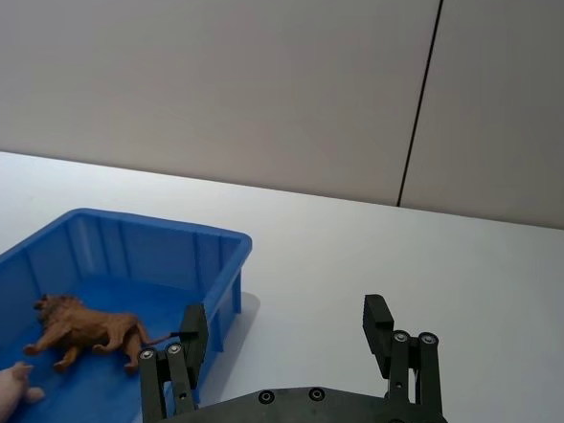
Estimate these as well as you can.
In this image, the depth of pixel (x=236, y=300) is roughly 32.8cm.
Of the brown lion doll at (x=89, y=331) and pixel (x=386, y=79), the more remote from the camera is pixel (x=386, y=79).
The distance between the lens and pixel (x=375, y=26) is 45.5cm.
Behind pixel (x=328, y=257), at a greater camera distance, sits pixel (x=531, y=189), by 7.2cm.
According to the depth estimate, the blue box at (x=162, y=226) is 33.2cm from the camera.
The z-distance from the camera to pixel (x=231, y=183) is 59.9cm.
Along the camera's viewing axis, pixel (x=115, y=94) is 57.2cm out.
